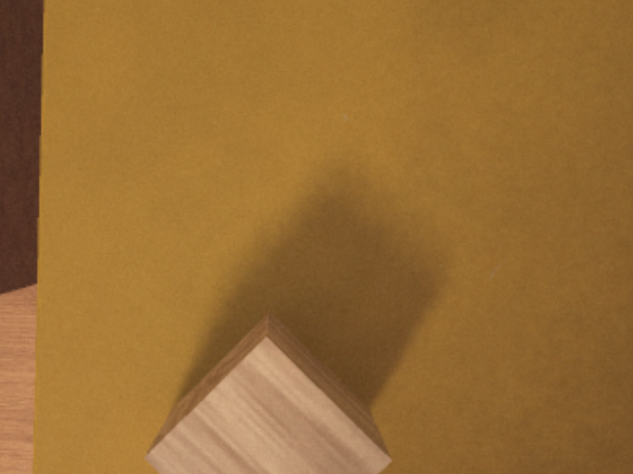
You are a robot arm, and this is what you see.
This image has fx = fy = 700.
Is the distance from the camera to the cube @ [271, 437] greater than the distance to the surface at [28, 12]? no
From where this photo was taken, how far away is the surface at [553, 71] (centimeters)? 22.9
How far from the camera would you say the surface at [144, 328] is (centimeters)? 22.5
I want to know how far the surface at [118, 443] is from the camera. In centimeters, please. 22.6
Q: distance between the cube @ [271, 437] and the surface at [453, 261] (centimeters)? 8.6
